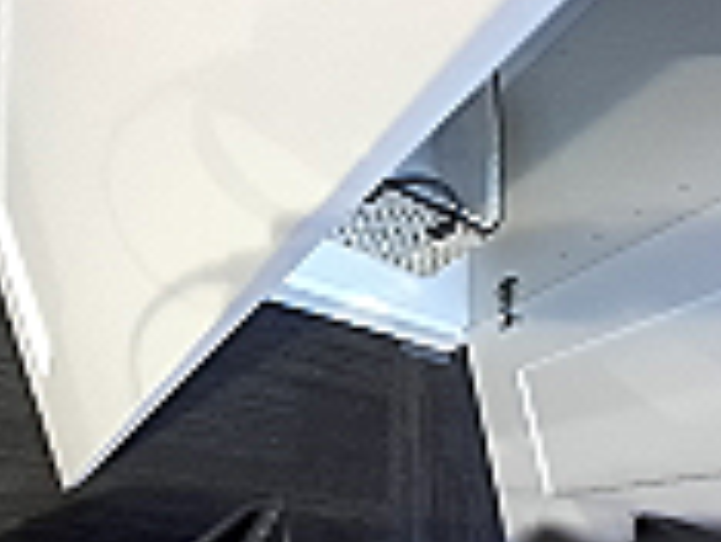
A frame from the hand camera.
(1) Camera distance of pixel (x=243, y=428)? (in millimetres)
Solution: Approximately 781 mm.
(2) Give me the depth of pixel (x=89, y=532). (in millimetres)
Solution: 631 mm, roughly.
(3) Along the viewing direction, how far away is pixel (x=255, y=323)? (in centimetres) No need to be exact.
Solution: 87 cm from the camera.
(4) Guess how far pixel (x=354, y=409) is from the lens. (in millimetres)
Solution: The depth is 888 mm.
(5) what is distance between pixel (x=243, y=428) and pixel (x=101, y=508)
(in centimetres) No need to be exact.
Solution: My estimate is 20 cm.
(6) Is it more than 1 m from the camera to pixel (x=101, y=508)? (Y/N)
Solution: N
